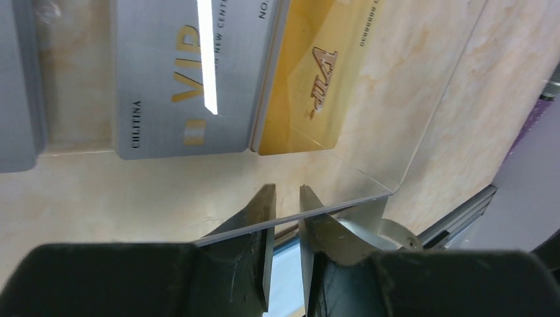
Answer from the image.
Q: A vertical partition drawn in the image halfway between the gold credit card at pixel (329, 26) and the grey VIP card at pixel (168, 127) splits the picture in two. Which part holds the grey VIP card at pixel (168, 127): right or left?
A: left
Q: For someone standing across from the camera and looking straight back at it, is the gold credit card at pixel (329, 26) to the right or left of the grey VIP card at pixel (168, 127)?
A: left
